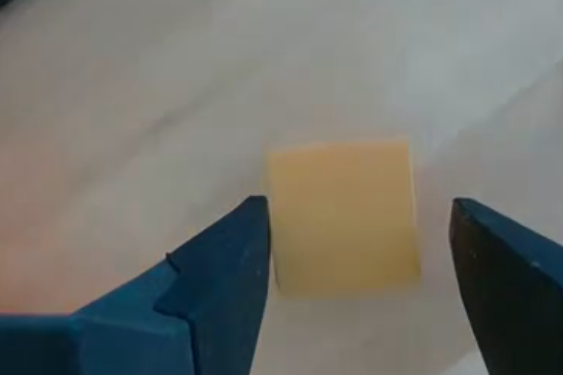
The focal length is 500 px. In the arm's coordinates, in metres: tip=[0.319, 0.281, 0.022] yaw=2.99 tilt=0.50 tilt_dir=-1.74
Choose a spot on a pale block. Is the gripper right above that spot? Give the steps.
Pale block: at (341, 215)
Going straight down, the gripper lands at: (358, 225)
Offset right in the picture ≈ -0.003 m
Offset up in the picture ≈ 0.003 m
Picture right, in the arm's axes = (cos(yaw), sin(yaw)) = (cos(2.99), sin(2.99)) = (-0.989, 0.151)
Picture up, in the arm's axes = (-sin(yaw), cos(yaw)) = (-0.151, -0.989)
Move = offset right × picture right + offset up × picture up = -0.003 × (-0.989, 0.151) + 0.003 × (-0.151, -0.989) = (0.003, -0.003) m
Goal = tip + move = (0.319, 0.281) + (0.003, -0.003) = (0.322, 0.278) m
Distance to move = √(0.003² + (-0.003)²) = 0.004 m
Lined up (within 0.02 m)? 0.004 < 0.02, so yes
